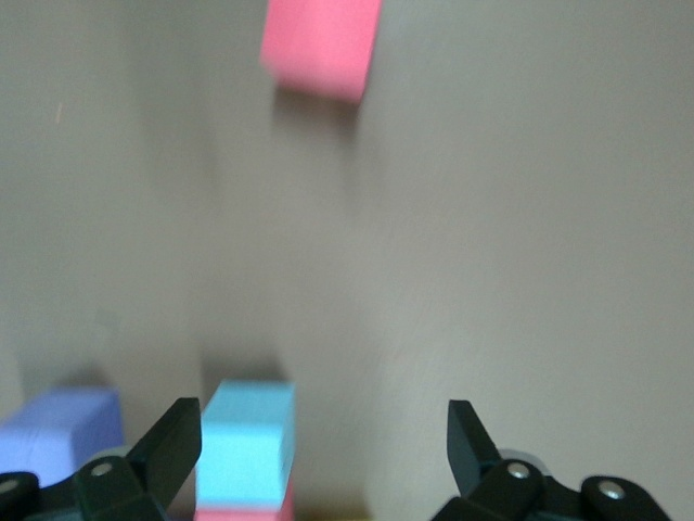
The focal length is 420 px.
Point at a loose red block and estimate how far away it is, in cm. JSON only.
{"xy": [322, 43], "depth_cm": 23.5}
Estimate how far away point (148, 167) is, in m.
0.306
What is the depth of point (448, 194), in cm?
30.9
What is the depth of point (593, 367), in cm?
33.2
